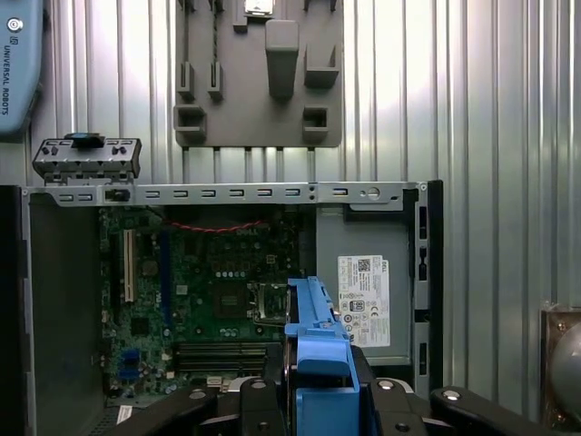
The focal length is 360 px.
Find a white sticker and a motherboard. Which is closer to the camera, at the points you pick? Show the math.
White sticker: pixel (364, 300), depth ≈ 29.9 cm
Motherboard: pixel (210, 290), depth ≈ 43.7 cm
Comparison: 29.9 < 43.7
Closer: white sticker
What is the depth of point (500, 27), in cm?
45.5
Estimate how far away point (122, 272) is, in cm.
43.1
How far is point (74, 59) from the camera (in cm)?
44.5
